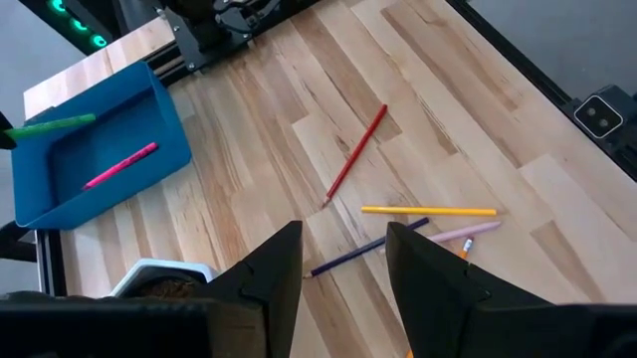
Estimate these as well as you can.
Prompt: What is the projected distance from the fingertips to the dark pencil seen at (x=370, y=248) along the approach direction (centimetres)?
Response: approx. 26 cm

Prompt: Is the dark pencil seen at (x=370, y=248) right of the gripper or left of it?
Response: right

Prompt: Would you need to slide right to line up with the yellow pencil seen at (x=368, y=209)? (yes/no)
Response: yes

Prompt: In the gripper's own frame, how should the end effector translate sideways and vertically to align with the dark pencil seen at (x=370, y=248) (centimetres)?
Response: 5 cm to the right, 16 cm down

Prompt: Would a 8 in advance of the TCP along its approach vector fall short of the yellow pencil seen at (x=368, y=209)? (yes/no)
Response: yes

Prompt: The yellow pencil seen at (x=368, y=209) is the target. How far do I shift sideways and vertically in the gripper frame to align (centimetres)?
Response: 5 cm to the right, 12 cm down

